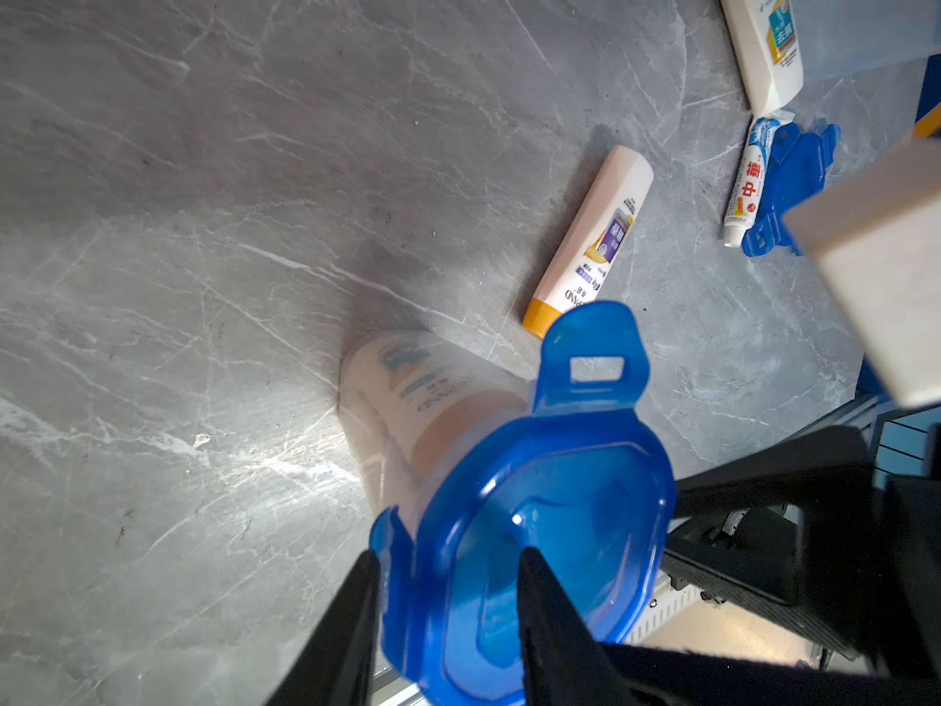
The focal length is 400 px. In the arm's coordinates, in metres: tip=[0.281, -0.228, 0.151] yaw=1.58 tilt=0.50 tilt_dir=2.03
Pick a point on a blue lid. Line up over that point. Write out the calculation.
Blue lid: pixel (564, 483)
Going straight down, the gripper lands at: (452, 570)
Gap right in the picture ≈ 0.028 m
Gap up in the picture ≈ 0.017 m
Picture right, in the arm's axes = (cos(yaw), sin(yaw)) = (cos(1.58), sin(1.58)) = (-0.009, 1.000)
Picture up, in the arm's axes = (-sin(yaw), cos(yaw)) = (-1.000, -0.009)
Move = gap right × picture right + gap up × picture up = 0.028 × (-0.009, 1.000) + 0.017 × (-1.000, -0.009) = (-0.017, 0.028) m
Goal = tip + move = (0.281, -0.228) + (-0.017, 0.028) = (0.264, -0.200) m
Length of the move = √((-0.017)² + 0.028²) = 0.033 m
Lined up before the move (within 0.02 m)? 0.033 ≥ 0.02, so no
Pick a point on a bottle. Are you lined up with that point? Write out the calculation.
Bottle: pixel (571, 280)
Going straight down, the gripper lands at: (452, 570)
Gap right in the picture ≈ 0.135 m
Gap up in the picture ≈ 0.048 m
Picture right, in the arm's axes = (cos(yaw), sin(yaw)) = (cos(1.58), sin(1.58)) = (-0.009, 1.000)
Picture up, in the arm's axes = (-sin(yaw), cos(yaw)) = (-1.000, -0.009)
Move = gap right × picture right + gap up × picture up = 0.135 × (-0.009, 1.000) + 0.048 × (-1.000, -0.009) = (-0.049, 0.135) m
Goal = tip + move = (0.281, -0.228) + (-0.049, 0.135) = (0.232, -0.093) m
Length of the move = √((-0.049)² + 0.135²) = 0.144 m
Lined up (within 0.02 m)? 0.144 ≥ 0.02, so no
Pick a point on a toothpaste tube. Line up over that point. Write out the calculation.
Toothpaste tube: pixel (740, 216)
Going straight down, the gripper lands at: (452, 570)
Gap right in the picture ≈ 0.310 m
Gap up in the picture ≈ 0.085 m
Picture right, in the arm's axes = (cos(yaw), sin(yaw)) = (cos(1.58), sin(1.58)) = (-0.009, 1.000)
Picture up, in the arm's axes = (-sin(yaw), cos(yaw)) = (-1.000, -0.009)
Move = gap right × picture right + gap up × picture up = 0.310 × (-0.009, 1.000) + 0.085 × (-1.000, -0.009) = (-0.088, 0.309) m
Goal = tip + move = (0.281, -0.228) + (-0.088, 0.309) = (0.193, 0.081) m
Length of the move = √((-0.088)² + 0.309²) = 0.321 m
Lined up before the move (within 0.02 m)? 0.321 ≥ 0.02, so no
